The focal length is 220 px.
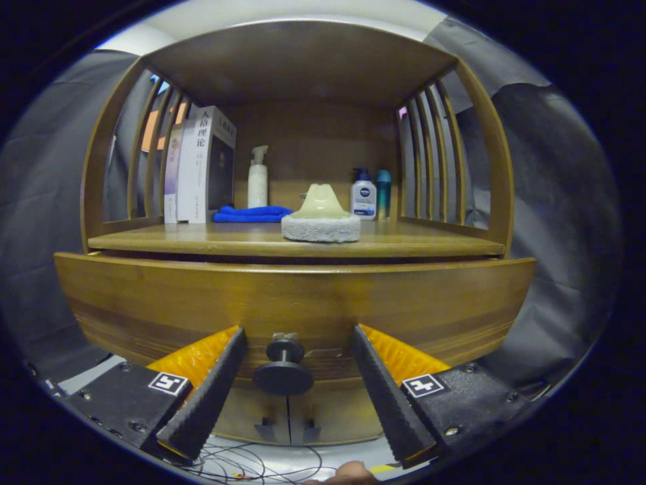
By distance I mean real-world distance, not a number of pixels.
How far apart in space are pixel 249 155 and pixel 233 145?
0.055 metres

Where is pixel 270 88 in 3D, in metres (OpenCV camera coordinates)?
(-0.112, -0.424, 0.375)

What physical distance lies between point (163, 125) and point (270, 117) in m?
0.271

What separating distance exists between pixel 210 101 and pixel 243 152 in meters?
0.213

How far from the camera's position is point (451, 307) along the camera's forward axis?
15.6cm

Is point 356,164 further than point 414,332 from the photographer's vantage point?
Yes

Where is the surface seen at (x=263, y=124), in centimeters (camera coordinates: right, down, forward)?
(-14.4, -34.8, 46.0)

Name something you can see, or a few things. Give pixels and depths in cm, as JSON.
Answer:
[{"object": "brush", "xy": [321, 214], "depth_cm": 18.5}, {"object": "countertop", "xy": [171, 239], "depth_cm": 17.3}, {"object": "drawer knob", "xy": [283, 367], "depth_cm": 9.8}, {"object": "cloth", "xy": [250, 213], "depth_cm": 36.9}]

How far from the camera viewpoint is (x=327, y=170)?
503 mm

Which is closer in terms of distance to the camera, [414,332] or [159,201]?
[414,332]

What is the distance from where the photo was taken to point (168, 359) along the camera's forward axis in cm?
7.5

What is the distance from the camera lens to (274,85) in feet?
1.192

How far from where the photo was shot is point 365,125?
1.592 ft

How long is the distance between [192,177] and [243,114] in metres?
0.280

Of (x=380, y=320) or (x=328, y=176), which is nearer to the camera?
(x=380, y=320)

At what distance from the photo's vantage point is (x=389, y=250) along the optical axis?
177 millimetres

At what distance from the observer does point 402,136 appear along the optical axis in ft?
1.520

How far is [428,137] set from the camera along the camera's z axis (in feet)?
1.171
